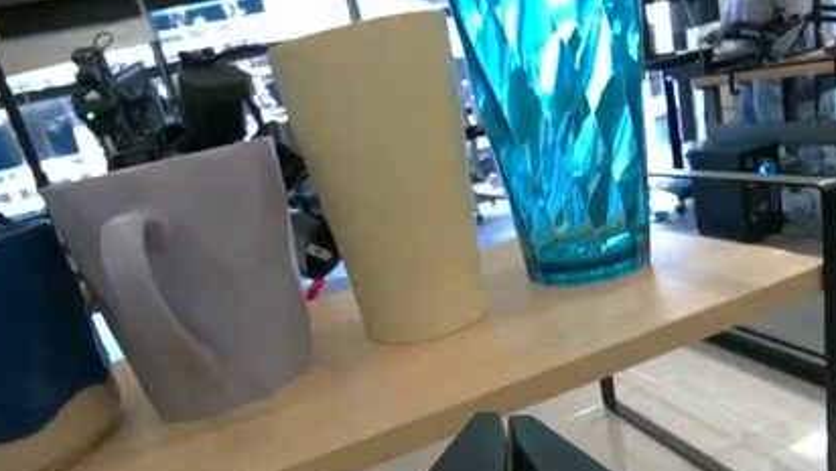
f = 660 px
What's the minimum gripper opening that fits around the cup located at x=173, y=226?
7.4cm
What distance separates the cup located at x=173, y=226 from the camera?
23.2cm
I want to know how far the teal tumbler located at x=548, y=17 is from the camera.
26.8cm
